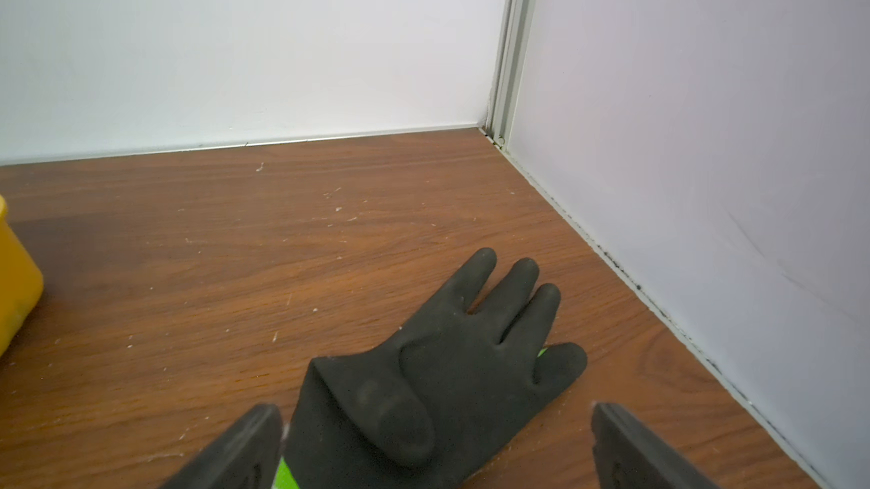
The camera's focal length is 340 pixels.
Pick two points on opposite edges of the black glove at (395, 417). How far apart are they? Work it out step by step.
Physical size: about 18.0 cm
Edges: (296, 483), (555, 312)
Size in pixels = sqrt((555 - 296)^2 + (483 - 312)^2) = 310 px
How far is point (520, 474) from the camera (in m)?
0.17
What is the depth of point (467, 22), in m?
0.47
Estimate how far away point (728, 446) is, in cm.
19.2
